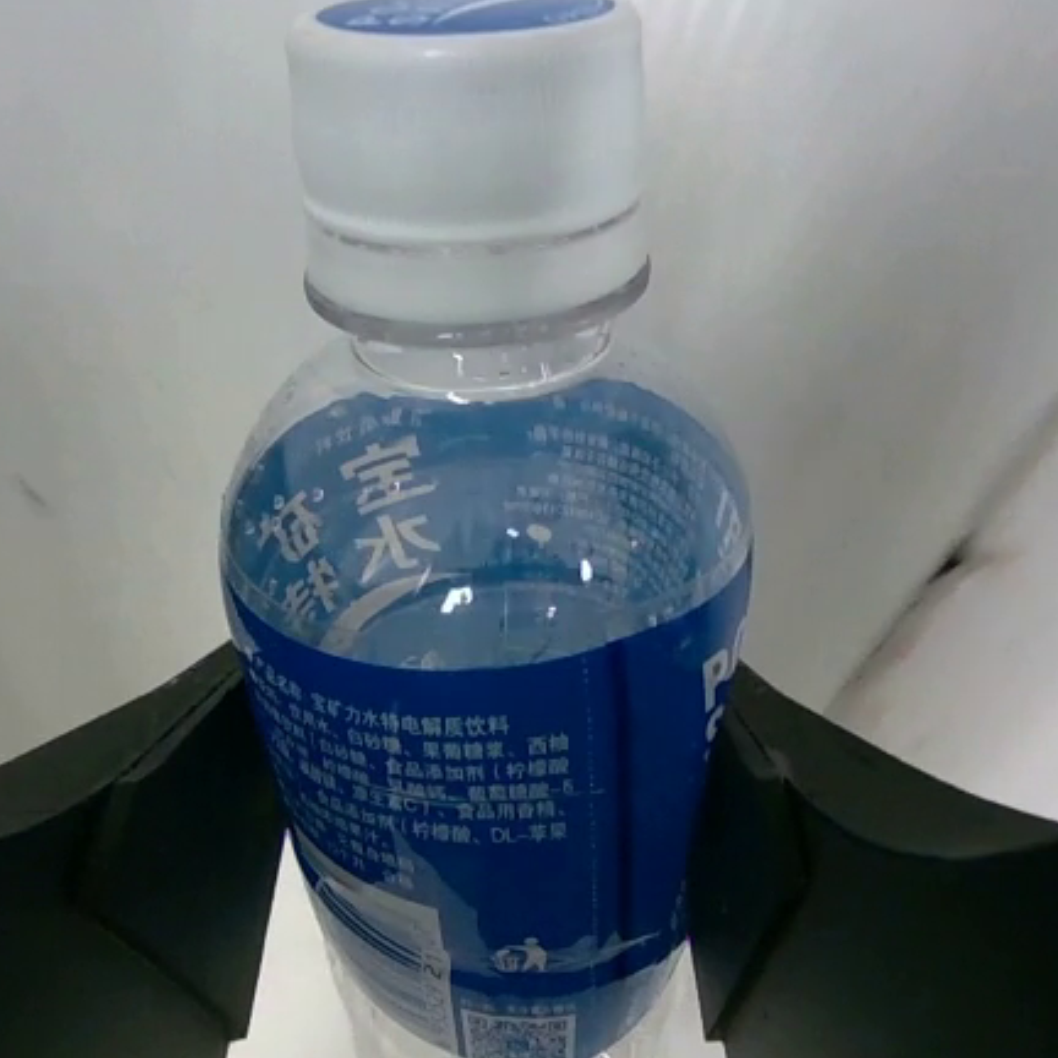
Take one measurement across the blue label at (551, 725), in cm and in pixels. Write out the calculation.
Real span ≈ 4.6 cm
Edges: (270, 746), (717, 714)
Span in pixels = sqrt((717 - 270)^2 + (746 - 714)^2) = 448 px
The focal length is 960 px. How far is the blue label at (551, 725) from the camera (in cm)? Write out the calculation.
Distance = focal length * real span / span in pixels = 960 * 4.6 / 448 = 9.9 cm
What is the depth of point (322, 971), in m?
0.295
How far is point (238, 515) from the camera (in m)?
0.099
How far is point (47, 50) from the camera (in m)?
0.161
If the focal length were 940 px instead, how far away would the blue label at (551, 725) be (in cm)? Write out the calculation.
Distance = focal length * real span / span in pixels = 940 * 4.6 / 448 = 9.7 cm
